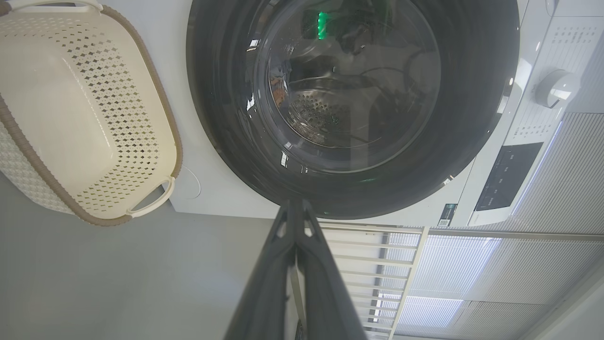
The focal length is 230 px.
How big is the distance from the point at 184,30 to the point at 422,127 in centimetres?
40.3

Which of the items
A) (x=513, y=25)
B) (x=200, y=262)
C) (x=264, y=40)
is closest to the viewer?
(x=513, y=25)

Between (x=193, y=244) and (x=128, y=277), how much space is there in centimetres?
21.4

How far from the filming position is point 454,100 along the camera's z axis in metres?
0.33

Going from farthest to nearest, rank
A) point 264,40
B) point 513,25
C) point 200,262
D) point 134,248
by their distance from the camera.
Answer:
point 200,262 → point 134,248 → point 264,40 → point 513,25

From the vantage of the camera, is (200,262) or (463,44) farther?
(200,262)

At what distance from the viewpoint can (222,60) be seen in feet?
1.11

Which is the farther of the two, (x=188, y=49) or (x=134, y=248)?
(x=134, y=248)

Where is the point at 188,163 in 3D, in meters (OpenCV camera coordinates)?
(-0.247, -0.005, 0.494)

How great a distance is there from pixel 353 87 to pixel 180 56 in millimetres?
290

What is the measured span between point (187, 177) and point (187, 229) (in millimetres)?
221

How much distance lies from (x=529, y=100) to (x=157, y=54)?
589mm

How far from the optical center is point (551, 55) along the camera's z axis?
11.53 inches

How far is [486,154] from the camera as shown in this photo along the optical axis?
1.269 ft

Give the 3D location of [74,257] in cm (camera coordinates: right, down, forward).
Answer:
(-38.7, 15.5, 37.2)

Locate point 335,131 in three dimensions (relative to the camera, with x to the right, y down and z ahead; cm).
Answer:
(6.1, -6.3, 42.4)

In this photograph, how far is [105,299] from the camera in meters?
0.42

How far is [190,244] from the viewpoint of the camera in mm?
669

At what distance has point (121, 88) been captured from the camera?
1.292 feet

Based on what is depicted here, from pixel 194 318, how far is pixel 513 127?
901 mm

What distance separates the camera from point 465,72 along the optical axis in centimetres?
30.8

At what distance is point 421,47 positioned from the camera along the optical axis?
32.6 centimetres
